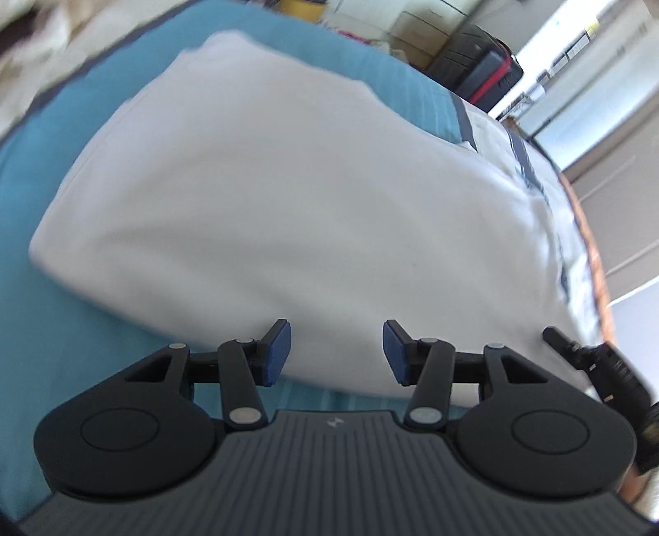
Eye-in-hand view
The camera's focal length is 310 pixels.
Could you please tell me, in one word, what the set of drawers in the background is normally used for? Storage
farther from camera: the spot at pixel (398, 170) than the folded white garment at pixel (297, 198)? True or false? True
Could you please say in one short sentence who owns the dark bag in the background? I'm sorry, but I can't tell who owns the bag from the photo.
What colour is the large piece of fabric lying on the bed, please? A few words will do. Plain white
What depth would a depth sensor at the camera report for the spot at pixel (429, 417) in m? Just the number. 0.061
